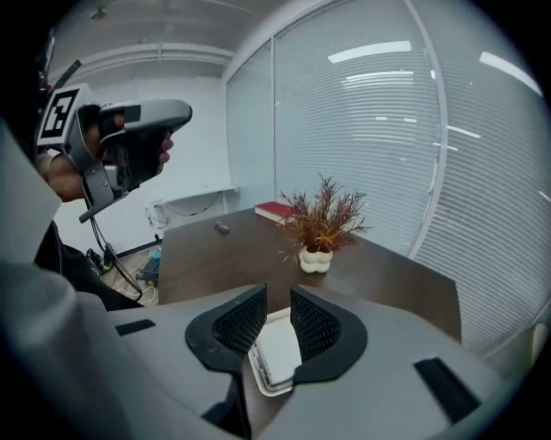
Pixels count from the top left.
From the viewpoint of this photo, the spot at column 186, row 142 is 139 cm away.
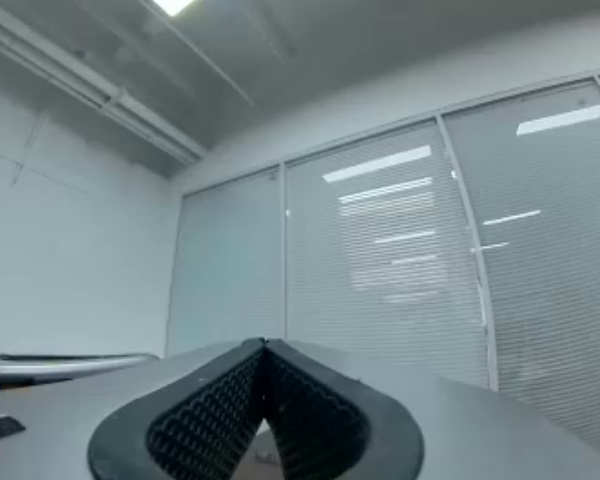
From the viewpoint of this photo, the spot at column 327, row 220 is 162 cm away.
